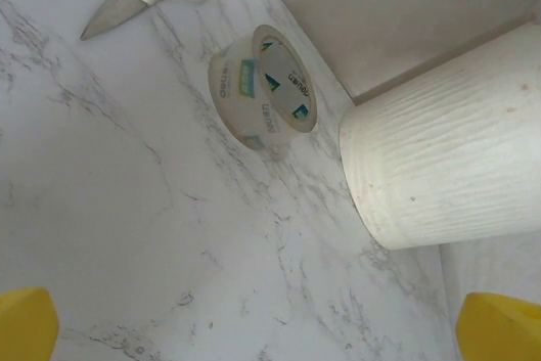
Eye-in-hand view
Prompt: Compute the distance between the fingertips and the bin at column 459, row 152.
Response: approx. 41.8 cm

